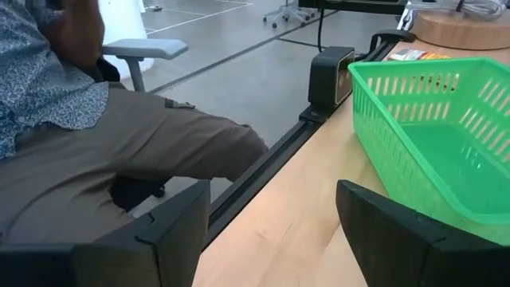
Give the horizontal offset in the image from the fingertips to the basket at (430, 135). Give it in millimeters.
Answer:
Right: 143 mm
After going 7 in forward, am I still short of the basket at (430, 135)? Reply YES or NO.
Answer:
NO
